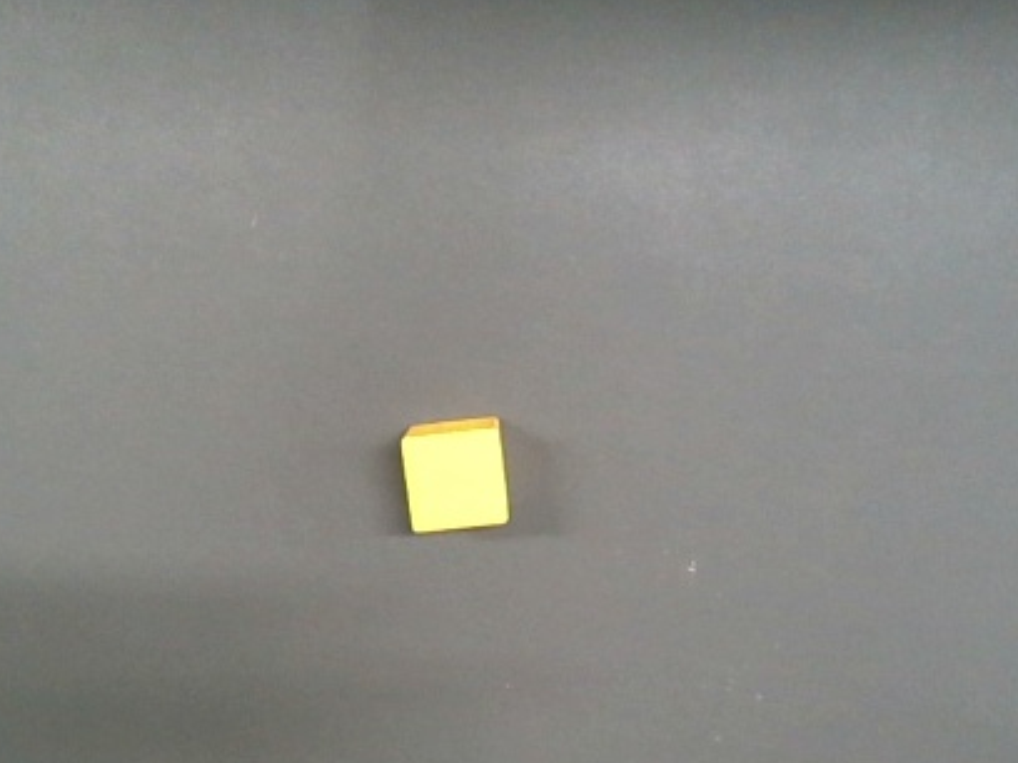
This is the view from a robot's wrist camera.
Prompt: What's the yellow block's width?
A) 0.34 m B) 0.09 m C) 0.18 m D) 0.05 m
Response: D) 0.05 m

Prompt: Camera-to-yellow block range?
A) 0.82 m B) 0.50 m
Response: B) 0.50 m

